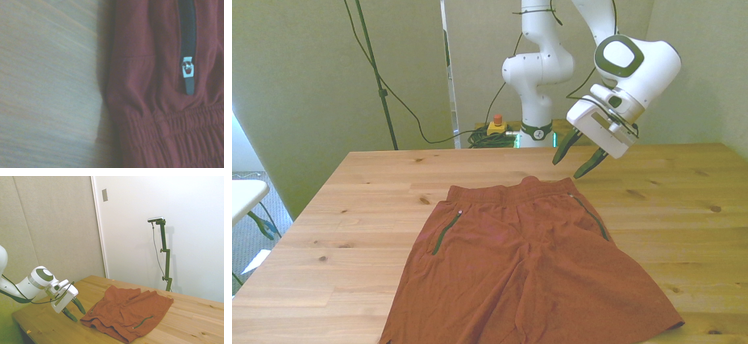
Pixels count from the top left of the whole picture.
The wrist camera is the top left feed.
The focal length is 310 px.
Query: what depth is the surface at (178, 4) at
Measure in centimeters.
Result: 16.2
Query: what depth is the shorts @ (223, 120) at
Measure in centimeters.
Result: 19.2
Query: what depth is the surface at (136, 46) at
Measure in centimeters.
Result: 15.6
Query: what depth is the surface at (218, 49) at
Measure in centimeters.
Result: 18.9
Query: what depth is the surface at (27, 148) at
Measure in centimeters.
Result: 13.5
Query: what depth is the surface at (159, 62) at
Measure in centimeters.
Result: 16.2
